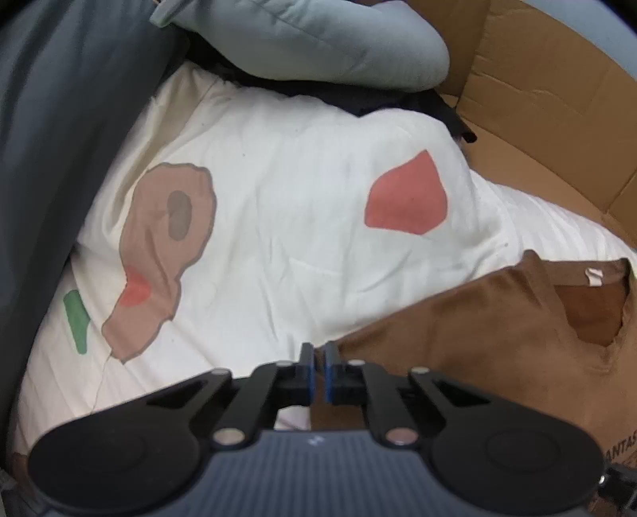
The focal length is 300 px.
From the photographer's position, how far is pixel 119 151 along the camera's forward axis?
0.175m

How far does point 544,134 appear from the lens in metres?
0.286

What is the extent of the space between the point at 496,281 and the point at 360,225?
11.8cm

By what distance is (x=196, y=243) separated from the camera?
0.181 meters

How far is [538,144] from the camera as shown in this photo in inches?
11.96

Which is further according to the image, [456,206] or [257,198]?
[456,206]

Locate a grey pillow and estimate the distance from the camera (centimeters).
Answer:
[311, 40], 15.2 centimeters

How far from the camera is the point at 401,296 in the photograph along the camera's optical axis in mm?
181

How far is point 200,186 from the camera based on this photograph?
0.181 metres

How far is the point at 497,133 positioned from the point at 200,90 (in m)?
0.392

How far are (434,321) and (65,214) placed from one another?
0.275m

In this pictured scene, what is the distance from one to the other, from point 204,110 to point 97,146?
0.096 m

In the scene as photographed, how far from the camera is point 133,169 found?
0.586ft

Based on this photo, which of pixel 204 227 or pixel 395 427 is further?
pixel 204 227

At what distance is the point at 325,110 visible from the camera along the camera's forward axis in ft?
0.656

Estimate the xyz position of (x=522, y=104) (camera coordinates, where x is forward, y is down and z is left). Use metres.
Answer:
(0.275, -0.245, -0.284)

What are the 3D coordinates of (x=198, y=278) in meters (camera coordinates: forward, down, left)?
(0.183, -0.003, 0.076)
